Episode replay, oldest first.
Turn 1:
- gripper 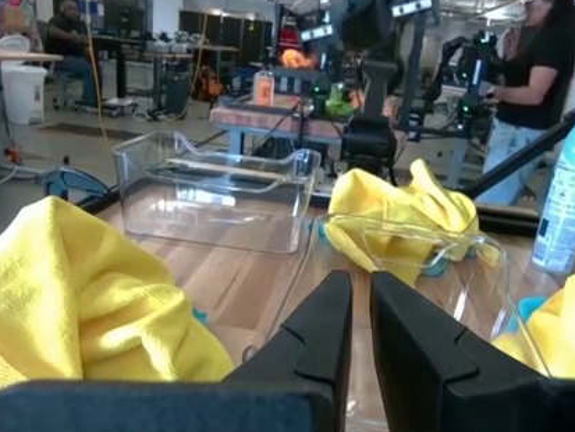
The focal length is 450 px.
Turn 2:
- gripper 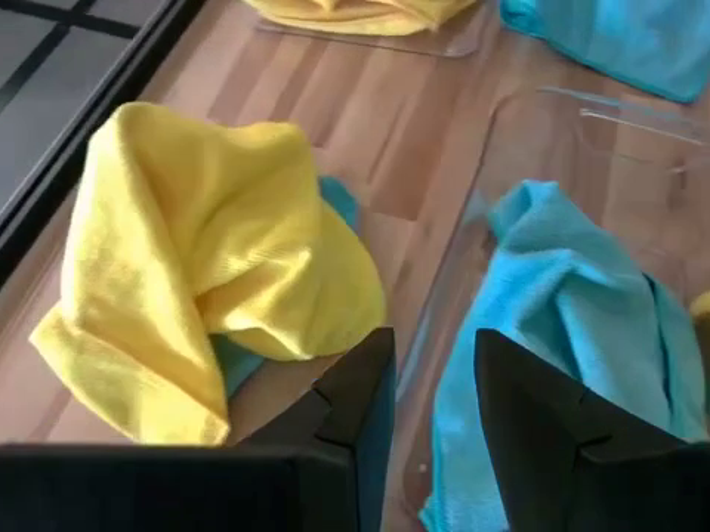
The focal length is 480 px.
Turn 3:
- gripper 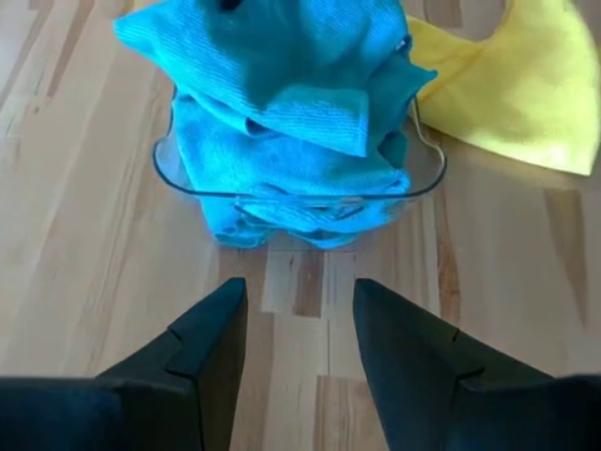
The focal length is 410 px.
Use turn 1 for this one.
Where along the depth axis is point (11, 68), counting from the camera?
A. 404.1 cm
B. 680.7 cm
A. 404.1 cm

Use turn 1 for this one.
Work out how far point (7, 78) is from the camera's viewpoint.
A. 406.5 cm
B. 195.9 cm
A. 406.5 cm

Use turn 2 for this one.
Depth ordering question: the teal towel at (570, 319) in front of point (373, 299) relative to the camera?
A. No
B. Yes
B. Yes

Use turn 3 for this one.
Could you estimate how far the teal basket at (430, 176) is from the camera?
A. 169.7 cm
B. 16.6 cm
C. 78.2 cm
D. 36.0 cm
D. 36.0 cm

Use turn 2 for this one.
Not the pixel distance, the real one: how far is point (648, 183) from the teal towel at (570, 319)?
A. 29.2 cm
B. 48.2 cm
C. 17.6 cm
C. 17.6 cm

